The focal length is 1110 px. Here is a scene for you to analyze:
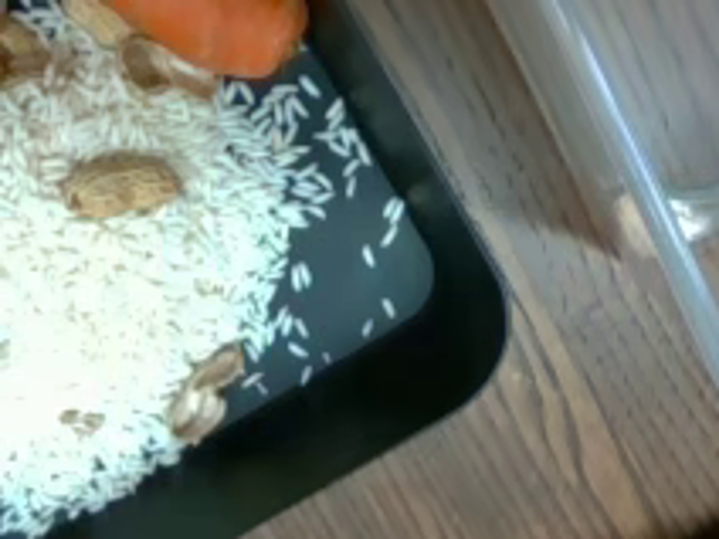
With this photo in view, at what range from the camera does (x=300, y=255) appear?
28.5cm

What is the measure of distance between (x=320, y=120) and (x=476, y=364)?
72 millimetres

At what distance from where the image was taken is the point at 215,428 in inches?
11.63

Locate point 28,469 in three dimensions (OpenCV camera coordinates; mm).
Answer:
(-88, 53, 290)

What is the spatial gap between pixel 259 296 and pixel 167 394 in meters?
0.04

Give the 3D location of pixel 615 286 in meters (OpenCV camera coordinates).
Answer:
(0.069, 0.005, 0.302)

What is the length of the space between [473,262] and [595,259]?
42mm

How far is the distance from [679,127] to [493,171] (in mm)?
50

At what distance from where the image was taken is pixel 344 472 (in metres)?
0.28

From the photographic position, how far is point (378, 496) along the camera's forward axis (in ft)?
1.02

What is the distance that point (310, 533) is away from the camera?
0.31 m

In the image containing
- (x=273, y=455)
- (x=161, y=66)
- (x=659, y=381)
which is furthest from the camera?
(x=659, y=381)

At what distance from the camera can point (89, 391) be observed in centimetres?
28.3

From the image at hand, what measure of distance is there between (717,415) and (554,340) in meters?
0.06

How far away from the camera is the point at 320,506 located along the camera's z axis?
0.31 metres

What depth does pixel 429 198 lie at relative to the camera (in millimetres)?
277

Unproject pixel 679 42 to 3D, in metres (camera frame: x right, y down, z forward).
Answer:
(0.082, -0.058, 0.285)

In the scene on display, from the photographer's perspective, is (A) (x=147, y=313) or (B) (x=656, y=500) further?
(B) (x=656, y=500)

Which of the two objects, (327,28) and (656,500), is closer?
(327,28)

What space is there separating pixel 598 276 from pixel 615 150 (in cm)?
10.8

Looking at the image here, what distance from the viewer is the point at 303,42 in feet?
0.89

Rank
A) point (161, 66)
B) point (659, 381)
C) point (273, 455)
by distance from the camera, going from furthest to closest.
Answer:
point (659, 381) > point (273, 455) > point (161, 66)

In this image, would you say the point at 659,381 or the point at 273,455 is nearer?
the point at 273,455
